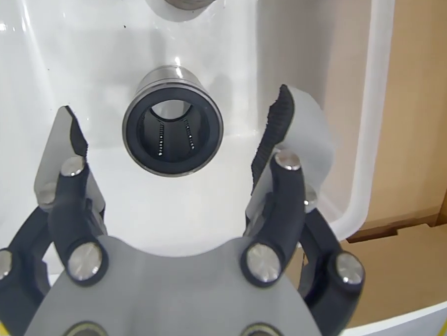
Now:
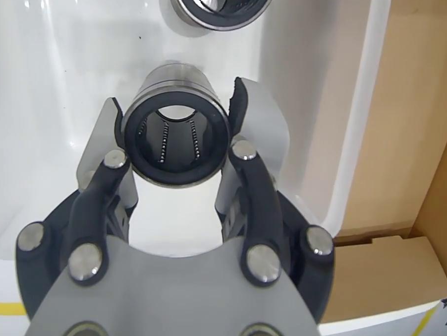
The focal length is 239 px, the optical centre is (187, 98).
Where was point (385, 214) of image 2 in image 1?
[409, 202]
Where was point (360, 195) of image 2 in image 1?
[380, 183]
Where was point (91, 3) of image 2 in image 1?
out of view
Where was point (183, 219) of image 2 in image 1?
[188, 222]
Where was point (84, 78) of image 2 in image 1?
[69, 76]
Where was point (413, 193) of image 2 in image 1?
[437, 177]
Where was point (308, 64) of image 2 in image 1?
[309, 33]
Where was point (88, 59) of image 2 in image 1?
[71, 55]
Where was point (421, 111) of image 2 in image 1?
[438, 85]
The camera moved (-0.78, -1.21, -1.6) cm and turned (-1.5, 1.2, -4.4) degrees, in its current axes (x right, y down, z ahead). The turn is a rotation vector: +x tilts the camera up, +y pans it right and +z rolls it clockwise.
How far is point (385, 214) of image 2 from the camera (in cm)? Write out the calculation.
Match in image 1: (409, 202)
Lens distortion: too large to triangulate
Depth ≈ 25.6 cm
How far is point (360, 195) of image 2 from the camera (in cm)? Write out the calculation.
Match in image 1: (380, 183)
Lens distortion: too large to triangulate
Depth ≈ 24.4 cm
